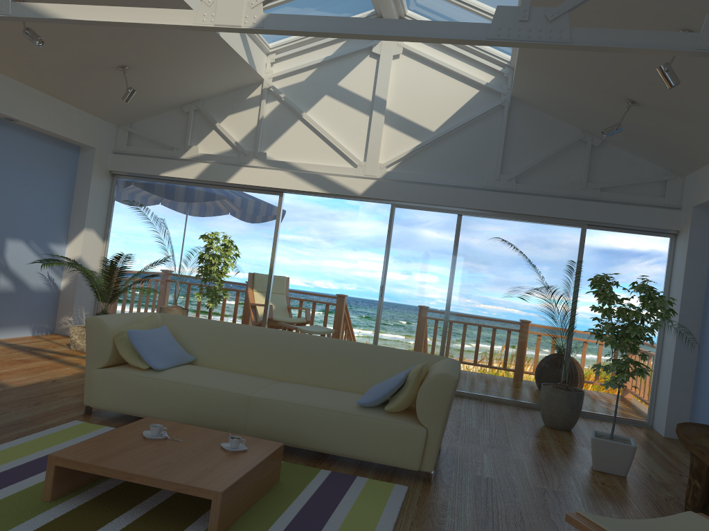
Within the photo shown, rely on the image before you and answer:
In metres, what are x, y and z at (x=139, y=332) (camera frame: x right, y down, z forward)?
(-1.42, 0.44, 4.05)

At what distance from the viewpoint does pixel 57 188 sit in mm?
6872

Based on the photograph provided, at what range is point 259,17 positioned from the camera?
2.92 meters

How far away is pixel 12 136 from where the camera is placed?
6.14m

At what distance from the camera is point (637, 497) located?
3805 mm

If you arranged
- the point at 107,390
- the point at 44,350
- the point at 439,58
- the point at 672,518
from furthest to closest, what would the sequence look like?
the point at 439,58, the point at 44,350, the point at 107,390, the point at 672,518

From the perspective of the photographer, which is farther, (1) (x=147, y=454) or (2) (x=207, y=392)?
(2) (x=207, y=392)

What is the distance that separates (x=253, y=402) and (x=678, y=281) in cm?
444

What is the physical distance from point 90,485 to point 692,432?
133 inches

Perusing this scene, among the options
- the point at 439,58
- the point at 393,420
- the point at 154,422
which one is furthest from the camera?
the point at 439,58

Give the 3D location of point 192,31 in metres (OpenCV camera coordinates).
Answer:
(-1.51, -2.18, 5.71)

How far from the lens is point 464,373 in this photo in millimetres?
6553

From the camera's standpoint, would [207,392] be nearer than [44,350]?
Yes

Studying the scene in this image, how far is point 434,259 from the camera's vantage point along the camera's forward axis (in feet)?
21.9

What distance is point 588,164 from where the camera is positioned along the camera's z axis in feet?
20.9

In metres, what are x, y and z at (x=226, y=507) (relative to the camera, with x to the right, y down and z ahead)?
(-0.53, 0.99, 2.52)

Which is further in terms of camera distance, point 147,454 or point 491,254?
point 491,254

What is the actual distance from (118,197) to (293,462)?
200 inches

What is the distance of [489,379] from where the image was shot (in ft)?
21.3

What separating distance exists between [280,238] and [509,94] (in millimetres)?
7676

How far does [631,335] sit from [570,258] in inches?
90.1

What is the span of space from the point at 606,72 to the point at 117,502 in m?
4.51

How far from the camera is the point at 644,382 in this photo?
625 cm
